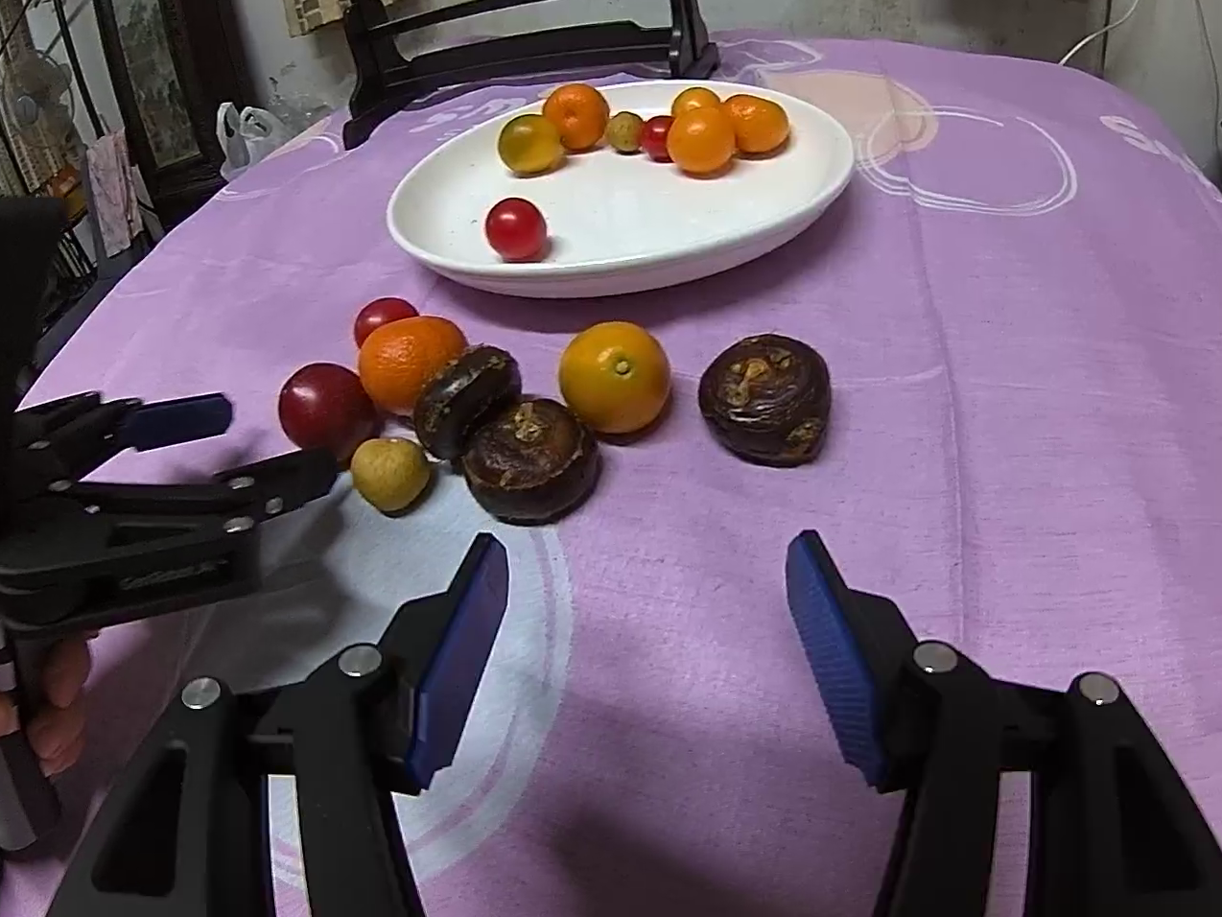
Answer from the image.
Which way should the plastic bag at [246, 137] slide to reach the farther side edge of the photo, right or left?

right

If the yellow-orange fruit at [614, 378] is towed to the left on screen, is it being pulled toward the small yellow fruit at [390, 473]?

yes

